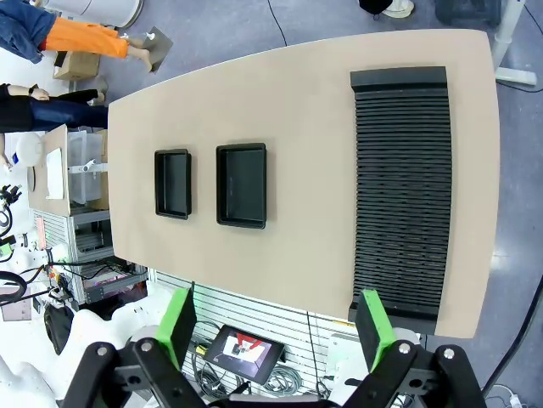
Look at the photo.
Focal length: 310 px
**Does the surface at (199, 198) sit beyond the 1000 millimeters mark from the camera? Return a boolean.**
false

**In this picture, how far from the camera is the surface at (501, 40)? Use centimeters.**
71.6 centimeters

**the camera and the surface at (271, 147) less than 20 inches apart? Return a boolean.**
false

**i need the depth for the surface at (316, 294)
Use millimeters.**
656 millimeters

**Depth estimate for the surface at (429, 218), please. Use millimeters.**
494 millimeters

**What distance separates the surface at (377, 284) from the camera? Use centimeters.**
55.7 centimeters

